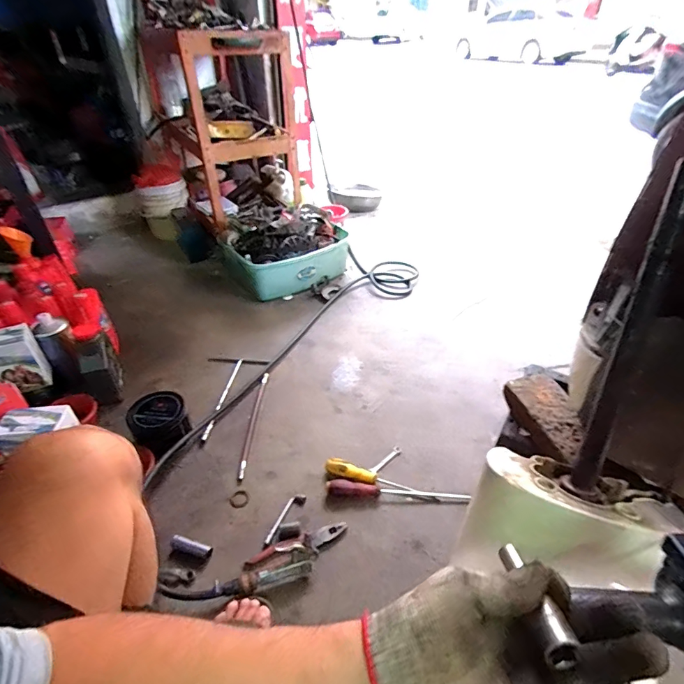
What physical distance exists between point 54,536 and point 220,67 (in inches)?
85.53

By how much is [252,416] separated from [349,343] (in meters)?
0.410

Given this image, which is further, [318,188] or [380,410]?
[318,188]

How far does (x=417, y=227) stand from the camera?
2.328 m

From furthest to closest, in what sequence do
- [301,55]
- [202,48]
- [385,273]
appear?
[301,55], [385,273], [202,48]

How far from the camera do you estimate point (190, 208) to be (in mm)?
1893

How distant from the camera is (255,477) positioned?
92.5cm

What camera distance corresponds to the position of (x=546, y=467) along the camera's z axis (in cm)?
49.8

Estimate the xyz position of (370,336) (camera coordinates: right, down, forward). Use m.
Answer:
(0.093, -0.017, 1.347)

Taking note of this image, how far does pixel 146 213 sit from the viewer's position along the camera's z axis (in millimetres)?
1949

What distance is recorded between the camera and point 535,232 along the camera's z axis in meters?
2.396

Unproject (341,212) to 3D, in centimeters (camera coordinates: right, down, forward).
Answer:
(-0.2, -59.3, 187.3)

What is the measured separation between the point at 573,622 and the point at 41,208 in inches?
93.67

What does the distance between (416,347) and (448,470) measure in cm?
46.7

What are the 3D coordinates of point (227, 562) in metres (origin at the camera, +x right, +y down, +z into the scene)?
(-0.214, 0.414, 0.767)

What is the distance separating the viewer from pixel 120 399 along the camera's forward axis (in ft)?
3.640

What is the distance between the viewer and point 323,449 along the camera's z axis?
97.3cm

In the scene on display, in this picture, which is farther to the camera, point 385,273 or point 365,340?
point 385,273

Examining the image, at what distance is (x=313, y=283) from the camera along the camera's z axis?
62.63 inches

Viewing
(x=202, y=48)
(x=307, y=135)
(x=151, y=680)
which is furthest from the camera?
(x=307, y=135)

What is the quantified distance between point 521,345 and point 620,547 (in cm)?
103.6

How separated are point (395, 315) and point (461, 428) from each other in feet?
1.710

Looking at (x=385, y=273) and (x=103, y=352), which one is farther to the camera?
(x=385, y=273)
